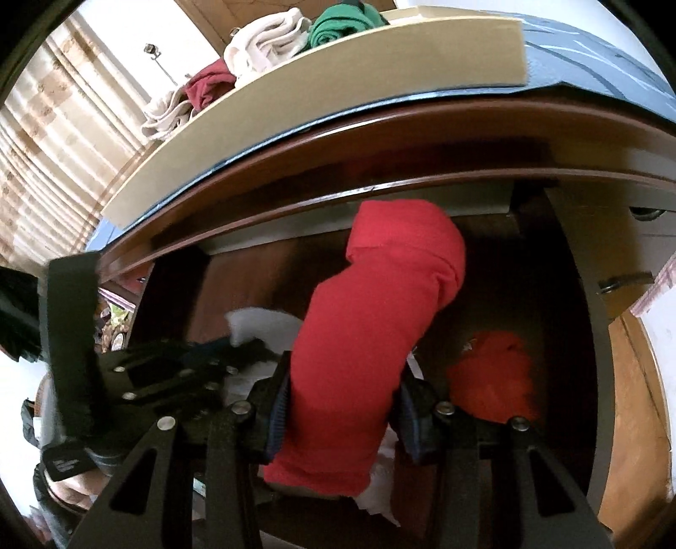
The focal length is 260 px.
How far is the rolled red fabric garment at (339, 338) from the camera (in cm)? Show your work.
Real size: about 4.3 cm
Endpoints: (303, 321), (403, 368)
Apparent size = sqrt((403 - 303)^2 + (368 - 321)^2) = 110 px
Depth = focal length * real size / apparent size = 260 * 4.3 / 110 = 10.2 cm
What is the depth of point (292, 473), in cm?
8.6
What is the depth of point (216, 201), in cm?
14.0
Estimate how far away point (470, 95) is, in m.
0.069
